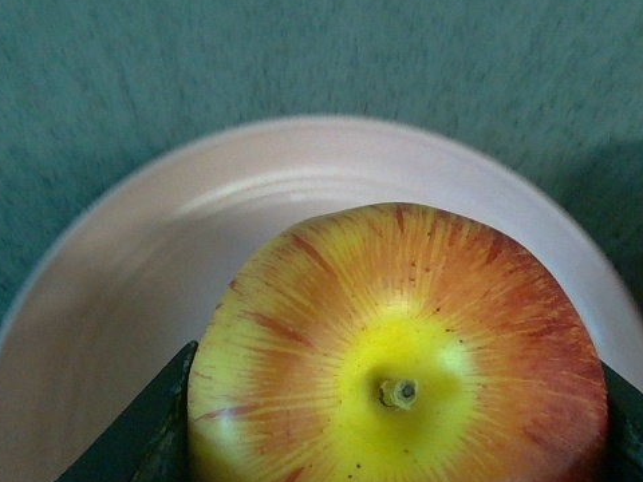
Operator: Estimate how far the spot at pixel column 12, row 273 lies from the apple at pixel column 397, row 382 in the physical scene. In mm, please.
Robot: About 171mm.
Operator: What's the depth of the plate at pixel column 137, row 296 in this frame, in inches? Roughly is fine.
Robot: The plate at pixel column 137, row 296 sits about 7in away.
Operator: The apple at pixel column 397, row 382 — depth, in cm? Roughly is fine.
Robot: Close to 8cm.
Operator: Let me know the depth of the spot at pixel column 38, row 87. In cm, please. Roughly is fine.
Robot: Estimated at 24cm.
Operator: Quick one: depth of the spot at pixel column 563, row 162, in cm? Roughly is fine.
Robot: Looks like 23cm.
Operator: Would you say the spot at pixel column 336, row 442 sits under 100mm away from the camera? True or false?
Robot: true
